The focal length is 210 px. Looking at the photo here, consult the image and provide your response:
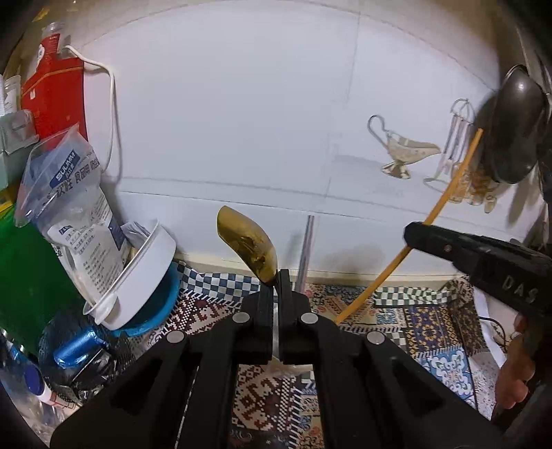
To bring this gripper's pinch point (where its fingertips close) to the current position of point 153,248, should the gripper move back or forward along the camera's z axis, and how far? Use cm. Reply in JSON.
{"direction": "forward", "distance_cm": 9.9}

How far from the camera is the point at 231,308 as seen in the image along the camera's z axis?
13.85 inches

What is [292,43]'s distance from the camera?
0.18 m

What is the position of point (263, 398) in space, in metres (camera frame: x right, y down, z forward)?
(-0.018, 0.254, 0.228)

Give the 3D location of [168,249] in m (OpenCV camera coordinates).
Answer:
(-0.145, 0.036, 0.258)

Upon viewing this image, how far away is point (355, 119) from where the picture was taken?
233mm

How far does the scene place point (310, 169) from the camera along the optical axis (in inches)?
10.98

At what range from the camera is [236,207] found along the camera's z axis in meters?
0.32

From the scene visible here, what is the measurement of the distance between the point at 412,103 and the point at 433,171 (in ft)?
0.38

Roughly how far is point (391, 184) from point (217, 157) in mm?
257

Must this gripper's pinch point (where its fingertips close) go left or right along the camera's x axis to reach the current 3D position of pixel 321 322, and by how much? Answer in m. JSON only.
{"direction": "right", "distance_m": 0.018}

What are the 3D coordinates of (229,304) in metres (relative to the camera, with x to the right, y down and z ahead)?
(-0.085, 0.148, 0.358)

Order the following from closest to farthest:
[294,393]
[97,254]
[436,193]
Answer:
1. [97,254]
2. [294,393]
3. [436,193]

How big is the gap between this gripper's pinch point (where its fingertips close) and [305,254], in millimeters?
147

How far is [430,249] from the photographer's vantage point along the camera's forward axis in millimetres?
108

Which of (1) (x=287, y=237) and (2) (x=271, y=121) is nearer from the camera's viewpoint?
(2) (x=271, y=121)

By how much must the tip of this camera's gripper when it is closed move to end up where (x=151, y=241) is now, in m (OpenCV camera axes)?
(-0.156, -0.012, 0.102)

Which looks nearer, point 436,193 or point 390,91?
point 390,91

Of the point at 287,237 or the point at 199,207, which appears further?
the point at 287,237

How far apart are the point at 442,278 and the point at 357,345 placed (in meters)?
0.52

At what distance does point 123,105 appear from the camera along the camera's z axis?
0.724 feet

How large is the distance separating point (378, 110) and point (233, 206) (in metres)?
0.25

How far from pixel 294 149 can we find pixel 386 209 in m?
0.17

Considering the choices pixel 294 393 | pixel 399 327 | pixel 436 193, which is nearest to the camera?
pixel 294 393

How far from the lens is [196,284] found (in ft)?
1.21

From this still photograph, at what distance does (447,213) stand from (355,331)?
0.28 meters

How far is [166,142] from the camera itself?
26.1 cm
